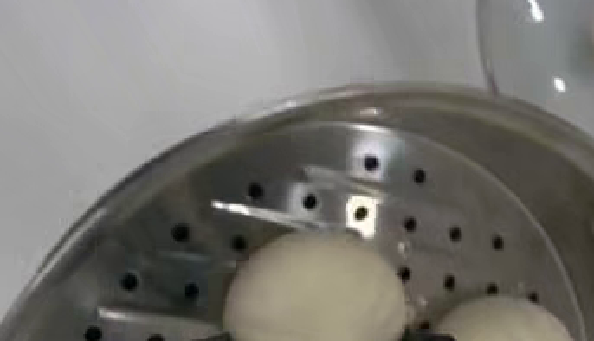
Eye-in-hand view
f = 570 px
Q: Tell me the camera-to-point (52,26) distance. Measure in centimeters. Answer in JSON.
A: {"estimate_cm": 35.8}
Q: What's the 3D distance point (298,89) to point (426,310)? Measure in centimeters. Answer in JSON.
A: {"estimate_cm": 19.6}
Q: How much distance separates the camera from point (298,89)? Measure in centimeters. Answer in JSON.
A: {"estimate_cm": 40.6}
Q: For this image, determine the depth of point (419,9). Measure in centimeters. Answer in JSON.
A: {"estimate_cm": 43.7}
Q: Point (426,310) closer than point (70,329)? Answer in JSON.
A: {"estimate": false}
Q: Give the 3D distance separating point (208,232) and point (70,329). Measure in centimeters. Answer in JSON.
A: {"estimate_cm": 6.6}
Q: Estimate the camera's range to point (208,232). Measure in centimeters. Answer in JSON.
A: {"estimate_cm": 23.5}
